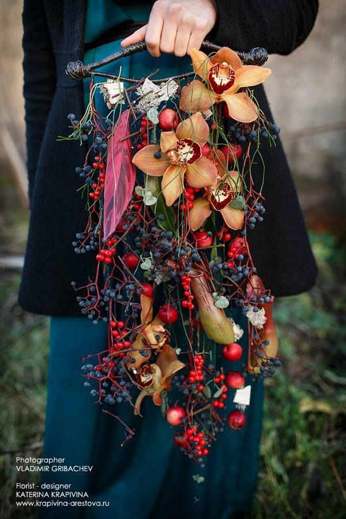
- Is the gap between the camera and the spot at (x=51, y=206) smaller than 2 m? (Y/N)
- Y
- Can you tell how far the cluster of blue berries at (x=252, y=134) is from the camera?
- ~0.804 m
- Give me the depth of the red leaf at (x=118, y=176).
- ~0.778 m
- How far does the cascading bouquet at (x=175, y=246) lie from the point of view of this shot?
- ~0.799 m
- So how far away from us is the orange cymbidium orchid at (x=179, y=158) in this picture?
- ~0.767 m
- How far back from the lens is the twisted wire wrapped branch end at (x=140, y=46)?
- ~0.804 m
